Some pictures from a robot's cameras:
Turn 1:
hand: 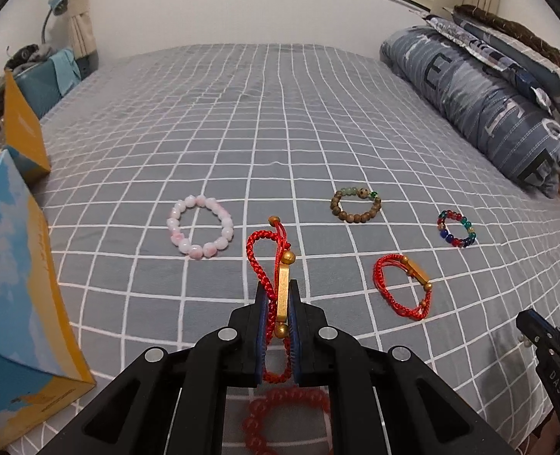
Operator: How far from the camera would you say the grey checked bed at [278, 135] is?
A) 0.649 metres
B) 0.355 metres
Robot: B) 0.355 metres
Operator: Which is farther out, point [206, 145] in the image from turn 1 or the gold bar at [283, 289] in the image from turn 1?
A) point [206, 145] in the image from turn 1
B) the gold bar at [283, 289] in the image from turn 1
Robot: A) point [206, 145] in the image from turn 1
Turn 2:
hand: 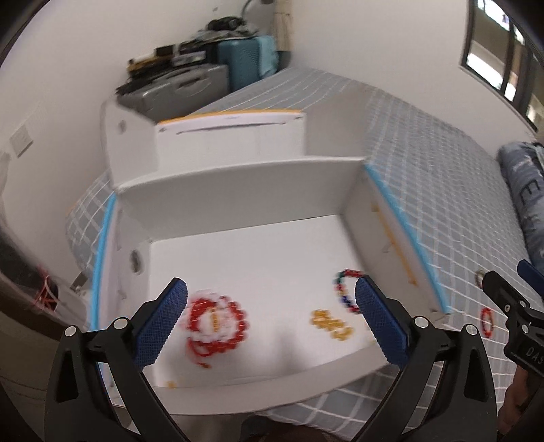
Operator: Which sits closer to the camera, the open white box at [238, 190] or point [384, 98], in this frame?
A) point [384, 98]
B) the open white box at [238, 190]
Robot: B) the open white box at [238, 190]
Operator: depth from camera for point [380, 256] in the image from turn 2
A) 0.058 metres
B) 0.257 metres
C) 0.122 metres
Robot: B) 0.257 metres
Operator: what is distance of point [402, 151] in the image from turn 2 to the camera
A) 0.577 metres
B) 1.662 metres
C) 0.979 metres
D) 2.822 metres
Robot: A) 0.577 metres
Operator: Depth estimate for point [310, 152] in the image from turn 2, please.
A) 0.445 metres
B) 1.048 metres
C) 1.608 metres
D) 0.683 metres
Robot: A) 0.445 metres
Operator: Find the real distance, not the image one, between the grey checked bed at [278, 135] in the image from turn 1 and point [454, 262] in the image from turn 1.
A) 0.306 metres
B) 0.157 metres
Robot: A) 0.306 metres
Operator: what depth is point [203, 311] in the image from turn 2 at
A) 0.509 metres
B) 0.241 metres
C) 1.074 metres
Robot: B) 0.241 metres
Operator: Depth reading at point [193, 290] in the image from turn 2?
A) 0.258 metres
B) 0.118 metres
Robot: A) 0.258 metres
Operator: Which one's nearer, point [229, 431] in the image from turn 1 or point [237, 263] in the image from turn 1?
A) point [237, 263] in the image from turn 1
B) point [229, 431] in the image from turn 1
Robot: B) point [229, 431] in the image from turn 1
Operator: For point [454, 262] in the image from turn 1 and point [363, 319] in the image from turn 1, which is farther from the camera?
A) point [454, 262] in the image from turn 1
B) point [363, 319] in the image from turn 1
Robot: A) point [454, 262] in the image from turn 1
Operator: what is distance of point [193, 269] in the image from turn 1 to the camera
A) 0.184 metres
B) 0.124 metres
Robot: A) 0.184 metres
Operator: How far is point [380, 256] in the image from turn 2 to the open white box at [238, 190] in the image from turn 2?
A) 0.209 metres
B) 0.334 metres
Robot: A) 0.209 metres
